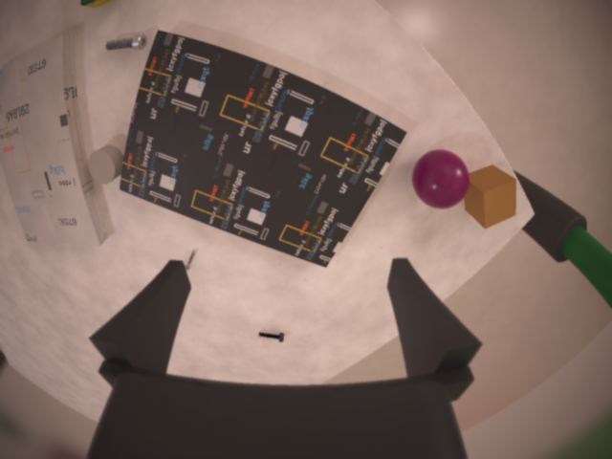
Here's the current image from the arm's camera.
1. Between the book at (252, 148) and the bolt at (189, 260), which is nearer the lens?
the book
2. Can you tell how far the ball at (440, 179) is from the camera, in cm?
roughly 21.1 centimeters
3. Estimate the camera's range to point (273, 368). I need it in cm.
roughly 42.9 centimeters
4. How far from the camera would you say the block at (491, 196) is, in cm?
roughly 22.8 centimeters
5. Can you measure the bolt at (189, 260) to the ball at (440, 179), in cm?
roughly 27.7 centimeters
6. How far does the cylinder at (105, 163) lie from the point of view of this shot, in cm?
roughly 22.1 centimeters
